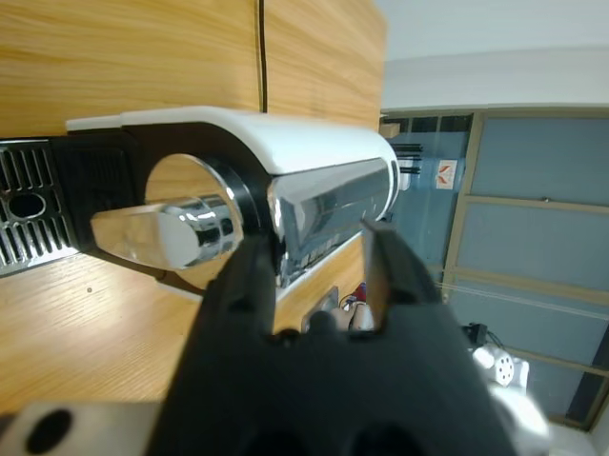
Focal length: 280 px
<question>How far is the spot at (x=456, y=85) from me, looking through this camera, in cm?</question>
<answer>166</answer>
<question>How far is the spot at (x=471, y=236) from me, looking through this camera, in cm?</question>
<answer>259</answer>
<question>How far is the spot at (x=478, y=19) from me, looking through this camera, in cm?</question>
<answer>133</answer>
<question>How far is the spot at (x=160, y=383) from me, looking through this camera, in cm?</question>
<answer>33</answer>
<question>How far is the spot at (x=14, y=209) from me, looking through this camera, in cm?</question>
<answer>18</answer>
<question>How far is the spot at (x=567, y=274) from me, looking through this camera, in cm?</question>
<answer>232</answer>
